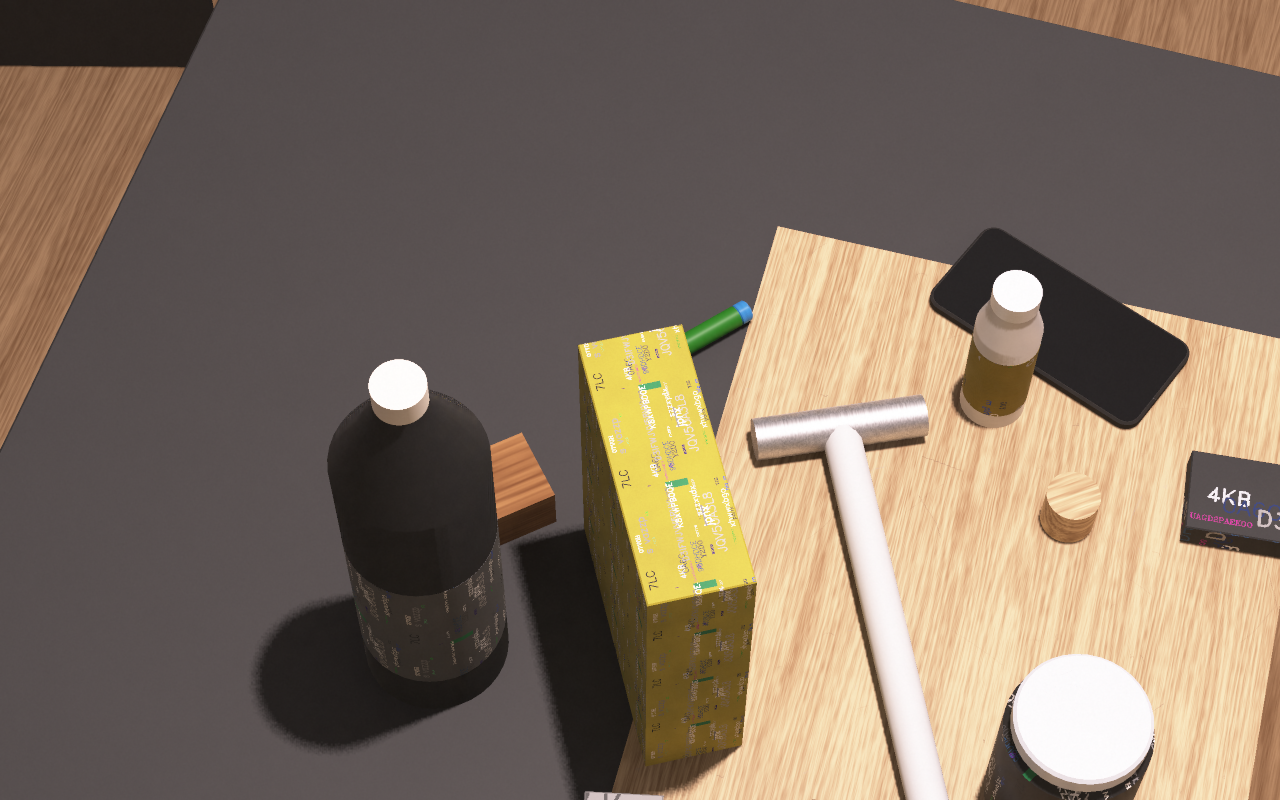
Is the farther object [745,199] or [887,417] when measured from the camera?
[745,199]

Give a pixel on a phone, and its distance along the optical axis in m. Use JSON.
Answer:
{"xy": [1078, 329], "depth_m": 1.715}

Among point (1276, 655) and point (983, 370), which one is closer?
point (983, 370)

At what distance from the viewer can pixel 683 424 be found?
4.705 feet

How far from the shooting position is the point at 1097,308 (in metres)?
1.724

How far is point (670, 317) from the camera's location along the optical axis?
1.731 m

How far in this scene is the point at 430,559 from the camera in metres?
1.421

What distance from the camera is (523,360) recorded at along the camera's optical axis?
171.4 cm

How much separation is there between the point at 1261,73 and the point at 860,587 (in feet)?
1.661

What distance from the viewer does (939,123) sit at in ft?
5.941

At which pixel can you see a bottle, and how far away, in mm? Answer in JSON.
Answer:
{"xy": [421, 539], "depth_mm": 1398}

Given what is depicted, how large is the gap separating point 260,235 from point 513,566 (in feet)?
0.995

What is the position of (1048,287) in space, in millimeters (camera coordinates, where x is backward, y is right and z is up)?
(-1732, 269, 74)

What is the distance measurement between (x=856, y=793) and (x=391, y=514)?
0.359 metres

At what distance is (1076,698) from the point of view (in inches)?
57.63

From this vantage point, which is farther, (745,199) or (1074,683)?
(745,199)

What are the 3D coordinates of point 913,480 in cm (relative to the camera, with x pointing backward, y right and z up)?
(-166.8, 17.3, -5.1)

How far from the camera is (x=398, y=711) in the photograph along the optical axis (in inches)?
62.57

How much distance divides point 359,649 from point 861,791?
317 mm
